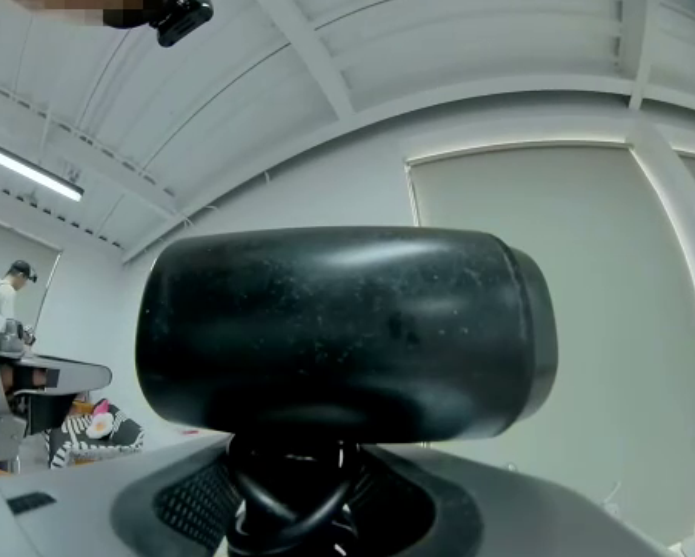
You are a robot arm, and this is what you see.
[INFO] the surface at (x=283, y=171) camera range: 1.71 metres
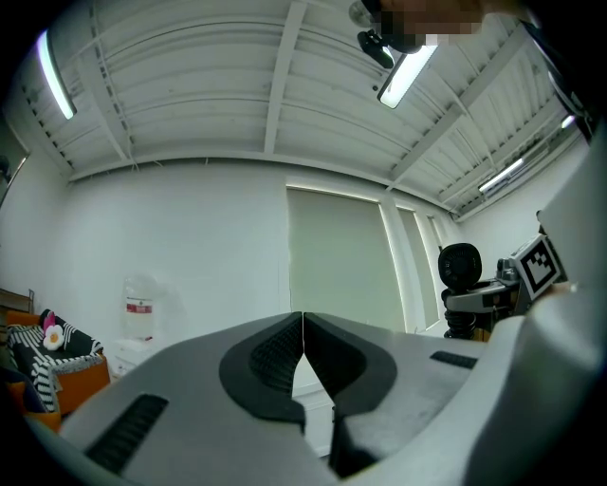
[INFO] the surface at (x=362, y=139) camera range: 1.53 metres
